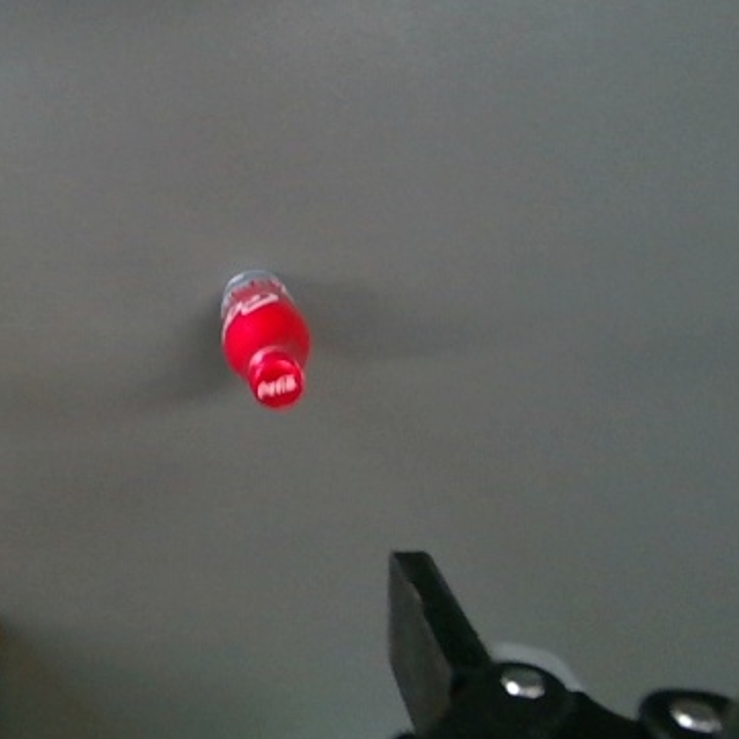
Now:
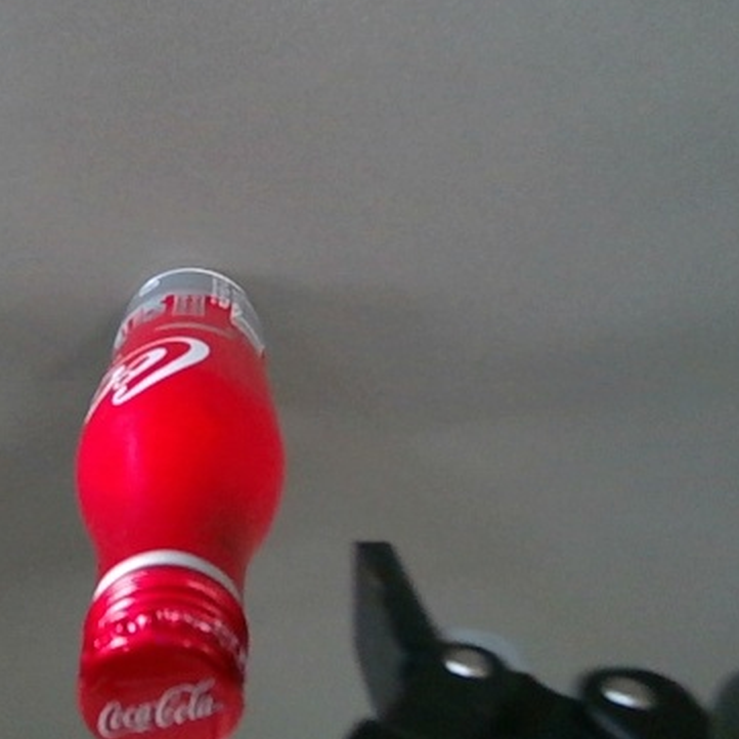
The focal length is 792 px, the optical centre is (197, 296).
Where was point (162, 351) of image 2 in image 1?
[258, 296]
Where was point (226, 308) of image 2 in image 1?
[278, 286]
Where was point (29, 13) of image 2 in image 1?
[183, 143]
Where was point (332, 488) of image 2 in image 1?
[325, 389]
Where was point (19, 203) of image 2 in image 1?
[171, 235]
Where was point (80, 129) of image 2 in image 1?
[204, 199]
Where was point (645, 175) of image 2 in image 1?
[484, 230]
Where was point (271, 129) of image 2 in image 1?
[298, 202]
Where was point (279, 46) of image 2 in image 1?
[303, 162]
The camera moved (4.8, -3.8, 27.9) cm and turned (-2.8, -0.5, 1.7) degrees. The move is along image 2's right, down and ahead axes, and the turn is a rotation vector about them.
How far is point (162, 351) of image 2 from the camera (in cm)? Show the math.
Match in image 1: (258, 296)
Lens distortion: small
Corrected for the turn = (258, 296) rotated by (2.8, 0.5, -1.7) degrees = (264, 255)
Parallax in x = 264 − 162 = 102 px
Pixels from centre = 264 − 197 = 67 px
Depth = (focal length × move right − pixels from centre × move ahead) / parallax = (792 × 4.8 − 67 × 27.9) / 102 = (3801.6 − 1869.3) / 102 = 1932.3 / 102 = 18.9 cm
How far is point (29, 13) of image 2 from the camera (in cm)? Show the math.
Match in image 1: (183, 143)
Lens distortion: small
Corrected for the turn = (183, 143) rotated by (2.8, 0.5, -1.7) degrees = (185, 103)
Parallax in x = 185 − 29 = 156 px
Pixels from centre = 185 − 197 = -12 px
Depth = (focal length × move right − pixels from centre × move ahead) / parallax = (792 × 4.8 − (-12) × 27.9) / 156 = (3801.6 − (-334.8)) / 156 = 4136.4 / 156 = 26.5 cm
